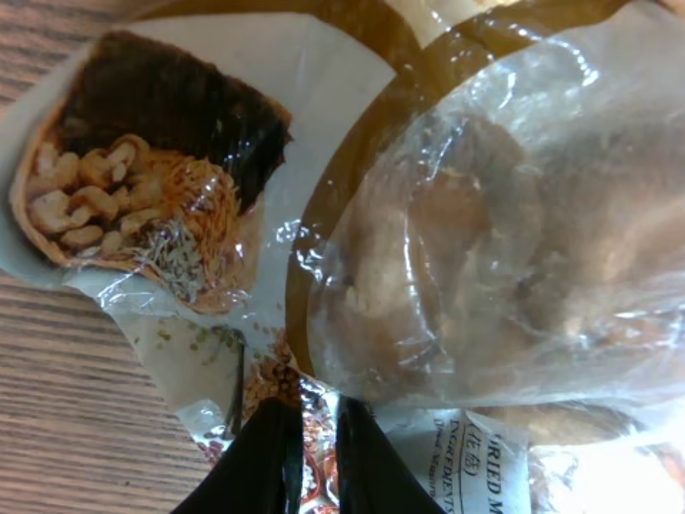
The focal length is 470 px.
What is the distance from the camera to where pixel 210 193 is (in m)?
0.071

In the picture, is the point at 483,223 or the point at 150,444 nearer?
the point at 483,223

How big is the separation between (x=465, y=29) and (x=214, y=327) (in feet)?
0.209

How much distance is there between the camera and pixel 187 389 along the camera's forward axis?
8.8 cm

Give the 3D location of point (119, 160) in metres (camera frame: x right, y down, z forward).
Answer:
(-0.033, -0.014, 0.067)

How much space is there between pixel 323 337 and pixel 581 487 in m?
0.073

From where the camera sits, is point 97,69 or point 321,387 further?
point 321,387

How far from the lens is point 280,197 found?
2.83 inches

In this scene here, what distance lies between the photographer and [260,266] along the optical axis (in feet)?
0.249

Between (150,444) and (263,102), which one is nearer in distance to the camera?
(263,102)

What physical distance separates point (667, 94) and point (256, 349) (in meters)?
0.080

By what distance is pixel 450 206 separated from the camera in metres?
0.079

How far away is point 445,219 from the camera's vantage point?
0.079 metres

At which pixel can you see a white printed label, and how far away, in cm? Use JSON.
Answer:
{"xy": [527, 464], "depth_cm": 9.9}

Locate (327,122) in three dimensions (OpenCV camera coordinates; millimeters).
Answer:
(-2, -20, 69)

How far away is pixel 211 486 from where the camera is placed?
5.9 cm

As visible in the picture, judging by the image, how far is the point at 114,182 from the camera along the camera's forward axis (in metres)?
0.068

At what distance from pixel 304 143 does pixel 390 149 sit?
1.3cm

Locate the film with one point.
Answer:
[316, 427]
